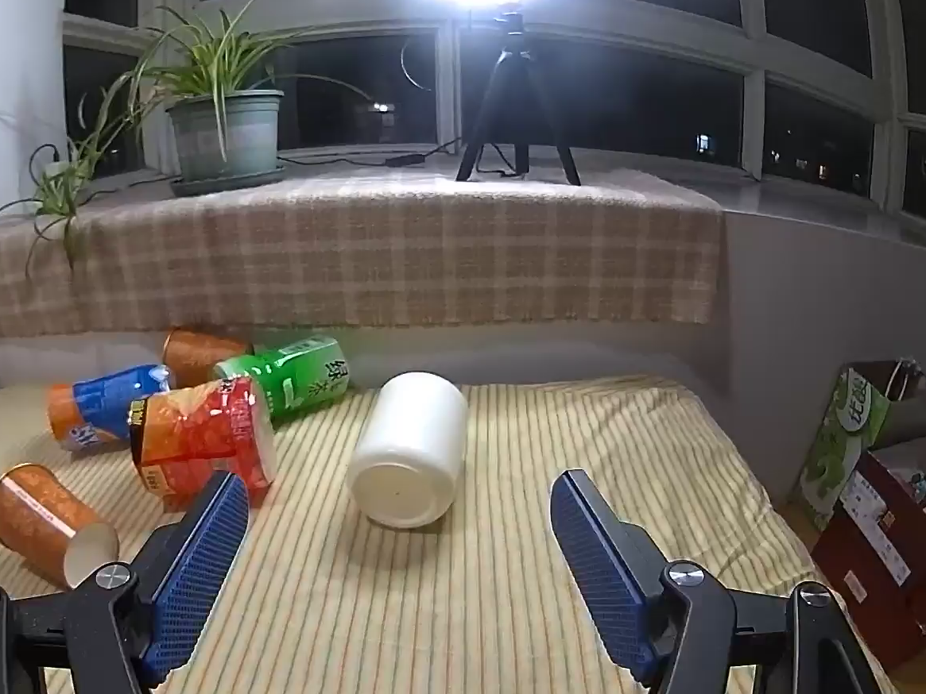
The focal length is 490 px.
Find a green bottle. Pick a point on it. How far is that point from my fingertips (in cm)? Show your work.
Where the fingertips would meet: at (404, 481), depth: about 12.9 cm
Green bottle: at (300, 375), depth: about 42.2 cm
Forward = object depth - fingertip depth = 42.2 - 12.9 = 29.3 cm
Right of the fingertips: about -8.8 cm
Down from the fingertips: about -1.1 cm
Distance = sqrt(forward^2 + right^2 + down^2) = sqrt(29.3^2 + (-8.8)^2 + (-1.1)^2) = 30.6 cm
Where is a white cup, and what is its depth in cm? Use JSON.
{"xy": [407, 458], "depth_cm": 28.4}
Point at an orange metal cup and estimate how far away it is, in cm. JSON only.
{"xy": [40, 519], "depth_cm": 22.7}
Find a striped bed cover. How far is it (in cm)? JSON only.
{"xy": [376, 688], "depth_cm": 20.3}
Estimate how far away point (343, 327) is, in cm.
47.4
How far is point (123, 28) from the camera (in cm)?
77.7
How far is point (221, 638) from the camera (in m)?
0.226
